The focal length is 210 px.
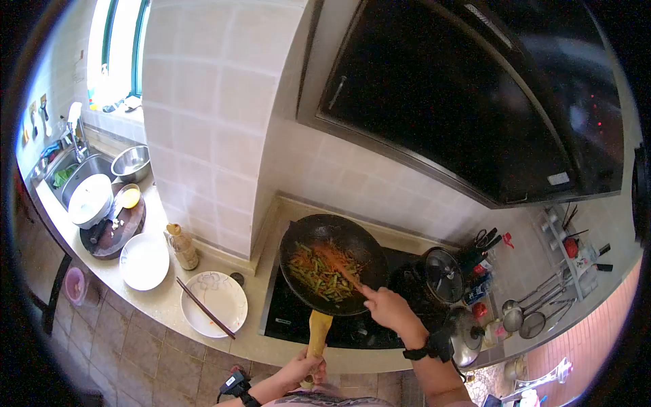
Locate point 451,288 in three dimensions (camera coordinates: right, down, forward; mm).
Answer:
(521, 391, 719)

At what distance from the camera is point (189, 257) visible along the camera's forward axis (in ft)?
1.501

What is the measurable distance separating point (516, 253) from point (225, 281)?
1.270 meters

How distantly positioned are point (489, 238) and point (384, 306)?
745 millimetres

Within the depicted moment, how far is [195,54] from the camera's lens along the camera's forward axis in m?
0.209

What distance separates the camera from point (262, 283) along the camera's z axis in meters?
0.572

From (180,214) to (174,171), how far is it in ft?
0.589

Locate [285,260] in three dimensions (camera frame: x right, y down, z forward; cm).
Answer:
(-12.8, 18.3, 56.8)

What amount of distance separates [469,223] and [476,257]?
16.2cm

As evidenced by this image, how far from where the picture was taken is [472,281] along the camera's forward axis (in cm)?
71.9

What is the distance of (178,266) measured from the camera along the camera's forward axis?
475 mm

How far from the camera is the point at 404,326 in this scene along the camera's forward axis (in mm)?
300

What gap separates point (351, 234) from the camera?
2.289ft

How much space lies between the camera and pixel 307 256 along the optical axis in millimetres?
595

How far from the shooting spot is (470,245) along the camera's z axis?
78.0 centimetres

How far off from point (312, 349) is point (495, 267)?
0.911 m

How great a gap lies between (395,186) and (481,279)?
617 millimetres

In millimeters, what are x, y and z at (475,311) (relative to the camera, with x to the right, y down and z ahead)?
(670, 528, 679)
